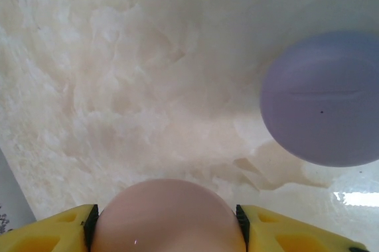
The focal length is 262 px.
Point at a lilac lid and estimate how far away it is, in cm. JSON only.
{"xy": [322, 98], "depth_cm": 8.7}
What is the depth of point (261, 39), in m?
0.113
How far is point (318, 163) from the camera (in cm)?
9.8
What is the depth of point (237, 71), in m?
0.126
